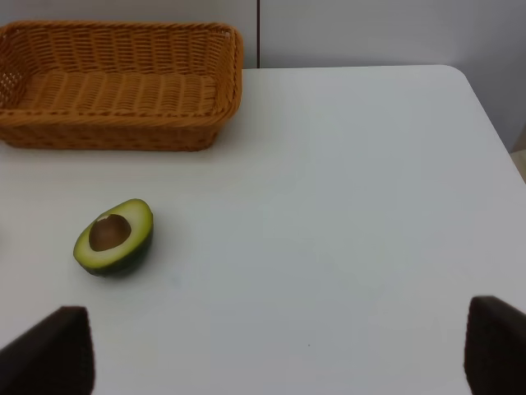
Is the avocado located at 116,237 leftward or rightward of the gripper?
left
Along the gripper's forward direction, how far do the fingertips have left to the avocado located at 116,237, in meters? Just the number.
0.287
